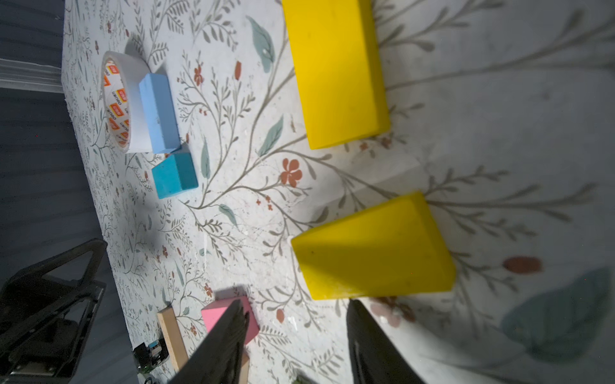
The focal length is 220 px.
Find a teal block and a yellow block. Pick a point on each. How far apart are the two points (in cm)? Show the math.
Teal block: at (174, 173), depth ≈ 18.3 cm
Yellow block: at (332, 31), depth ≈ 7.6 cm
Offset in the image plane ≈ 12.4 cm
Depth offset = 18.3 - 7.6 = 10.7 cm
Total distance = sqrt(offset in the image plane^2 + depth offset^2) = sqrt(12.4^2 + 10.7^2) = 16.4 cm
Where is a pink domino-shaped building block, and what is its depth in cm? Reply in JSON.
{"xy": [212, 312], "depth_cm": 18.2}
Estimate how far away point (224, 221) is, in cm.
17.4
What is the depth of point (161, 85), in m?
0.187
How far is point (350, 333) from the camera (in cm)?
9.1
